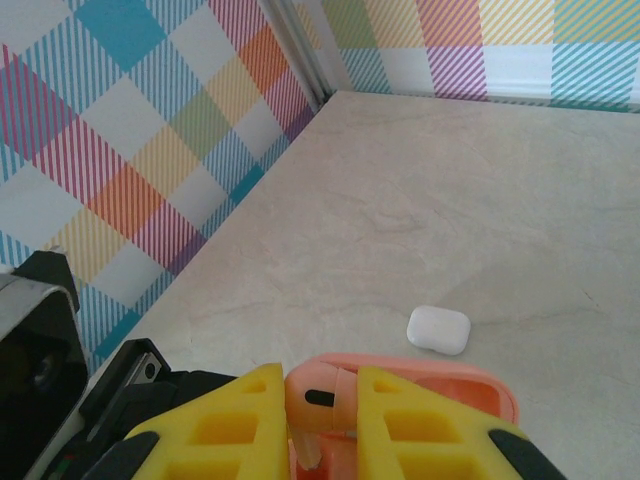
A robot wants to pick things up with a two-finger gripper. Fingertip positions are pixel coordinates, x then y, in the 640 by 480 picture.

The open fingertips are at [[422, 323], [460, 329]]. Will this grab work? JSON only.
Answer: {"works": false, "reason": "too_narrow"}

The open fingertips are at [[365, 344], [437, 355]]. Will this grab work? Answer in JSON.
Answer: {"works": false, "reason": "finger_hits_object"}

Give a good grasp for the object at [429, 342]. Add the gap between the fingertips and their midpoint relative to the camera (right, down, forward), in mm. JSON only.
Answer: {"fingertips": [[431, 362], [447, 304]], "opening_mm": 65, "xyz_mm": [128, 93, 402]}

